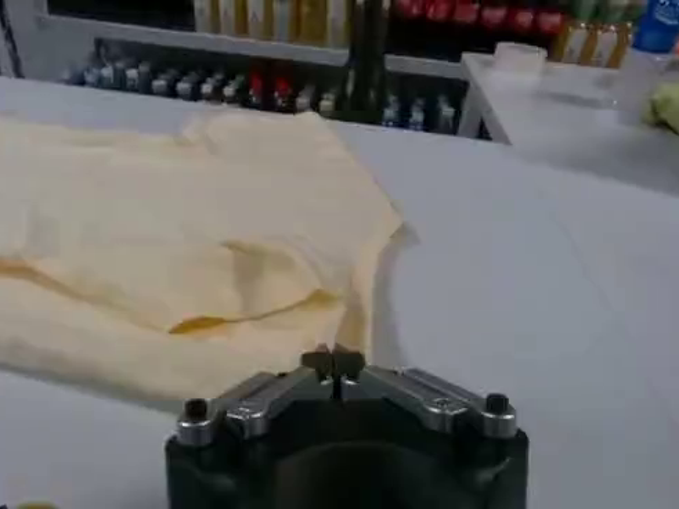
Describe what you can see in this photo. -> A black and silver gripper points toward a white table with a loosely folded, cream-coloured cloth item on it. Behind the table there are shelves filled with rows of bottles, and another white surface is at the upper right.
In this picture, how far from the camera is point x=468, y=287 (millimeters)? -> 342 mm.
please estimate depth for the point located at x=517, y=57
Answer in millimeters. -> 947 mm.
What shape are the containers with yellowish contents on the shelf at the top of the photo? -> Tall and upright
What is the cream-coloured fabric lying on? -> A white table
